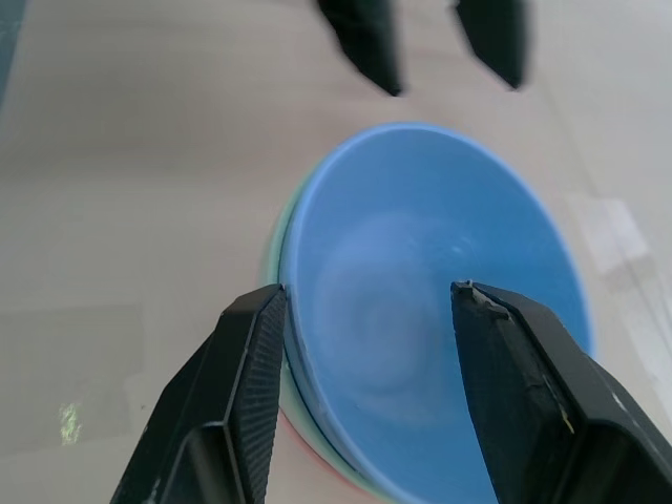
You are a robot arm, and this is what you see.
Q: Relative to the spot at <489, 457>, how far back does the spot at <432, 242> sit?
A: 3.4 inches
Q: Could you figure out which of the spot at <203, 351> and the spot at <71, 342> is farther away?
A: the spot at <71, 342>
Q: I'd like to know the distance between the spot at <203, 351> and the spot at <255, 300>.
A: 0.7 inches
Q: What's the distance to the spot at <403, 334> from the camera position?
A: 6.1 inches
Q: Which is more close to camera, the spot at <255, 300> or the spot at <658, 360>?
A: the spot at <255, 300>
